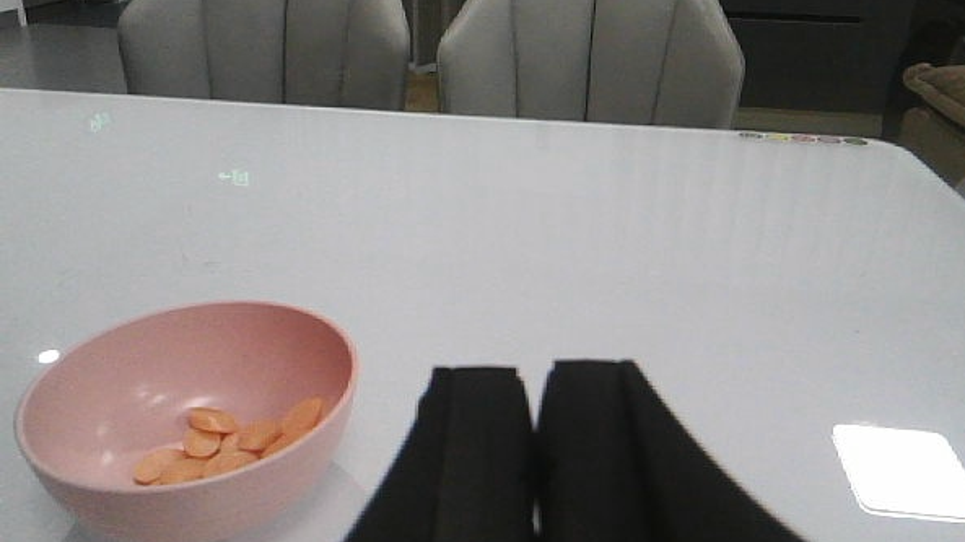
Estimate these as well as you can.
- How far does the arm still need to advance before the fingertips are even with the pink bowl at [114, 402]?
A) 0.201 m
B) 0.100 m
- A) 0.201 m
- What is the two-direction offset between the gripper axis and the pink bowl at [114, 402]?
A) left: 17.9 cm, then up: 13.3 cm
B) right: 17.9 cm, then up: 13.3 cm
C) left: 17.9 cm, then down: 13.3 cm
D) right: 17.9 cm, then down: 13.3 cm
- C) left: 17.9 cm, then down: 13.3 cm
